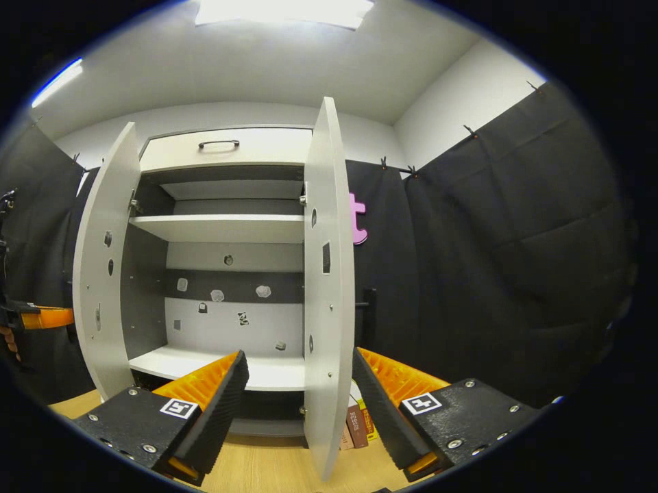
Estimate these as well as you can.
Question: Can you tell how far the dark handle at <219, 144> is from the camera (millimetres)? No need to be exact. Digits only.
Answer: 277

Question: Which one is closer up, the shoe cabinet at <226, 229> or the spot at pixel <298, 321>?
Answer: shoe cabinet at <226, 229>

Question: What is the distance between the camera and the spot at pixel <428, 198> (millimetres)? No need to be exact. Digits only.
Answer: 703

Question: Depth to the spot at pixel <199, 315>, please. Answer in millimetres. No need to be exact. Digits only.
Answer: 358

